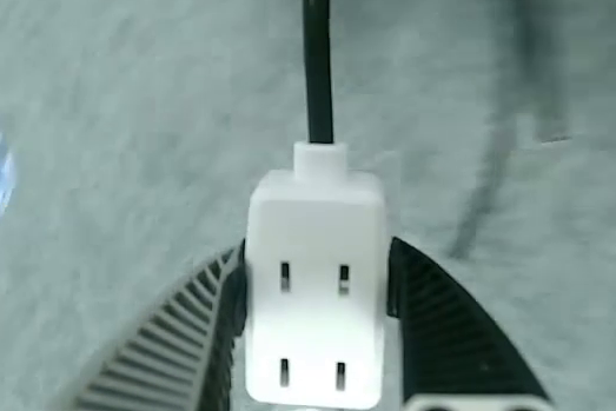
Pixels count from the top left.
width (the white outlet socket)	1 inch.
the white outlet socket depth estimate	5 inches.
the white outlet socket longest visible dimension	2 inches.
